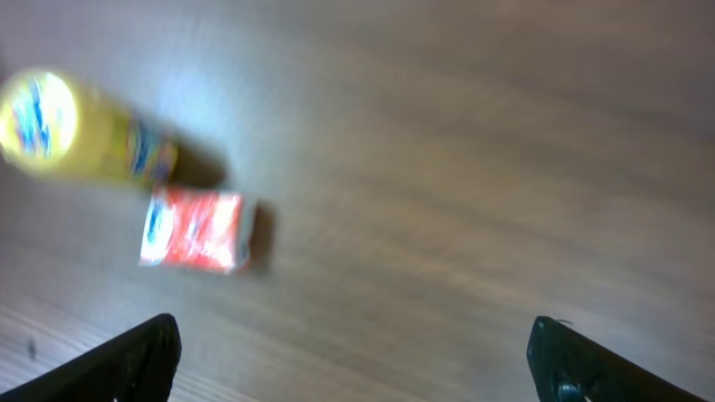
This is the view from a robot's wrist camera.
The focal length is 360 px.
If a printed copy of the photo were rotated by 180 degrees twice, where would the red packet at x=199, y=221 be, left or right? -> left
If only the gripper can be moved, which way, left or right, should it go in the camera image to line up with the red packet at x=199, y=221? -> left
